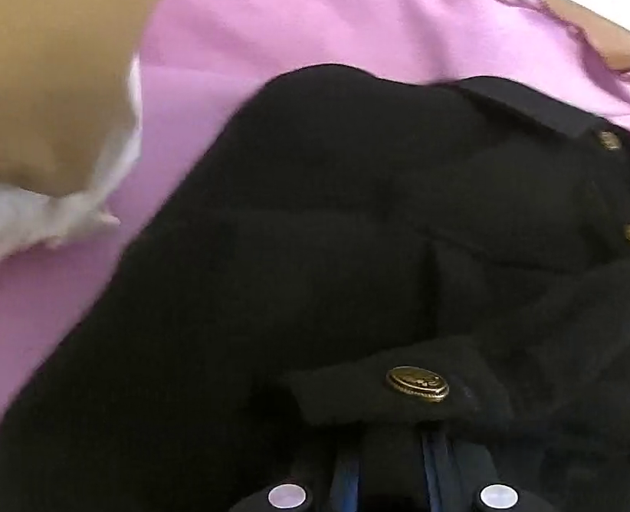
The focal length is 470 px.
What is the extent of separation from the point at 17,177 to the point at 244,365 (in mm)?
81

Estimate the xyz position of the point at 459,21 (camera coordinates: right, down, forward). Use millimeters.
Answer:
(91, -160, 282)

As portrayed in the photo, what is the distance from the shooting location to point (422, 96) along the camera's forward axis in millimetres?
238

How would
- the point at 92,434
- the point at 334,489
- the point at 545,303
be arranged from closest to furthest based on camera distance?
the point at 334,489
the point at 92,434
the point at 545,303

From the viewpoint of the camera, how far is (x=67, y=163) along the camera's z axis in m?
0.116

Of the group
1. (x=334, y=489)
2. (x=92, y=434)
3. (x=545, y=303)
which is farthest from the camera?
(x=545, y=303)

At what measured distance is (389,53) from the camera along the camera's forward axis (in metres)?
0.292

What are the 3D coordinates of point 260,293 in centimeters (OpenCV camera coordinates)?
(-1.6, 1.1, 14.0)

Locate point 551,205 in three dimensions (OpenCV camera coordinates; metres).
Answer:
(0.112, -0.026, 0.206)

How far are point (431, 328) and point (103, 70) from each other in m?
0.126

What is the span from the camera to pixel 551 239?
19.6cm

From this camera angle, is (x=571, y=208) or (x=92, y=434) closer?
(x=92, y=434)

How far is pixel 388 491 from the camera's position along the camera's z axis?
8.2 centimetres

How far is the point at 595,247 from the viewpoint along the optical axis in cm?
20.0

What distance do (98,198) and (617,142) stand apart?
28.3cm

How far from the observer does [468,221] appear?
19.0cm

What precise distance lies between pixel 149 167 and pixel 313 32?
0.461 ft

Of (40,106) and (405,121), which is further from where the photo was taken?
(405,121)

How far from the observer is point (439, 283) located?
0.160 meters

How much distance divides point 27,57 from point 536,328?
0.624ft

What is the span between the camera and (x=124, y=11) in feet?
0.369

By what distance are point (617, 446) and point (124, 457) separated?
18.2 cm
